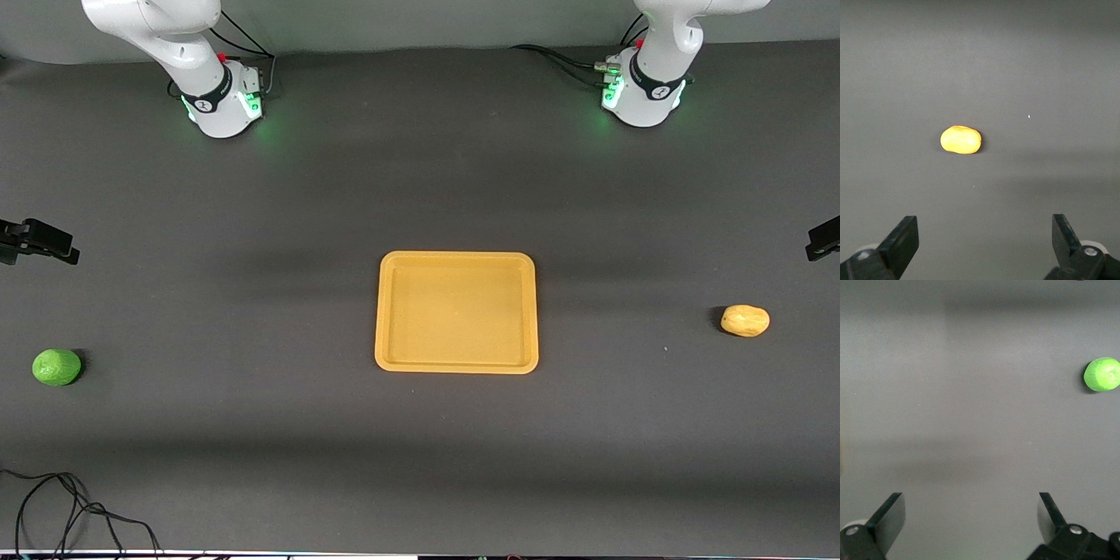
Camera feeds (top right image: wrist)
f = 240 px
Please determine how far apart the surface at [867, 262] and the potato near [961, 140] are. about 0.418 m
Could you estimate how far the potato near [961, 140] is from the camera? about 0.519 m
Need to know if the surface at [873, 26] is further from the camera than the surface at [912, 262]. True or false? false
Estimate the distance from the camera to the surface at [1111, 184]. about 0.552 m
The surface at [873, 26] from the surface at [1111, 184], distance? about 0.673 m
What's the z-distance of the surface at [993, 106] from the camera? about 0.552 m
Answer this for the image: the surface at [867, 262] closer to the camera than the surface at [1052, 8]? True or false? true
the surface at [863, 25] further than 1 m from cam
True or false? false
